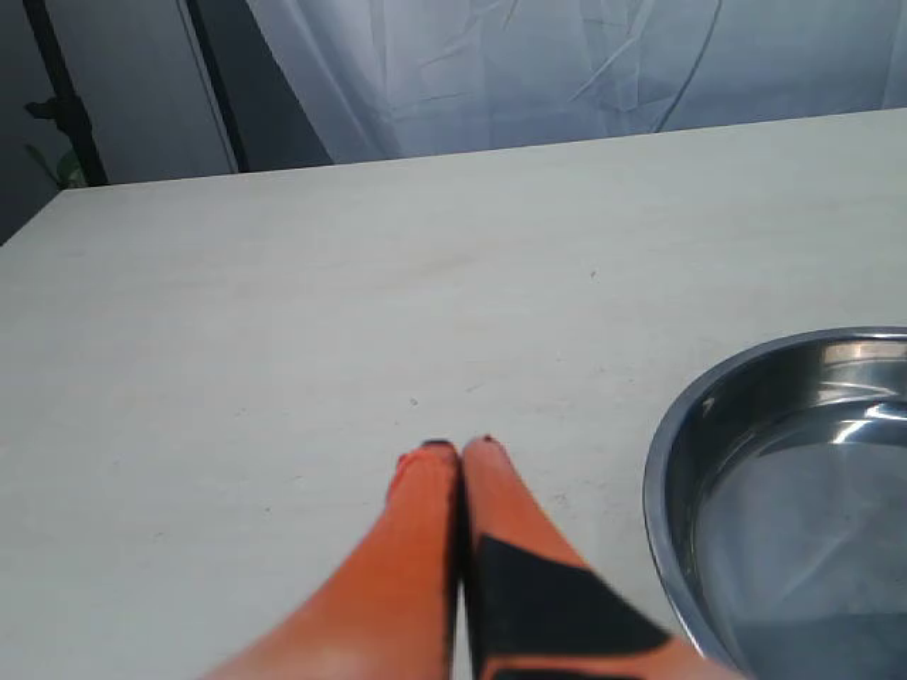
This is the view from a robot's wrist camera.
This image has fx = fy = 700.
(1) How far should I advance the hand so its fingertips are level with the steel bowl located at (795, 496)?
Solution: Around 6.8 inches
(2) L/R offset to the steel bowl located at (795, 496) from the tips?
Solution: Right by 6.2 inches
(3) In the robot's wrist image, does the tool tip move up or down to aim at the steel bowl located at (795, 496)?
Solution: Down
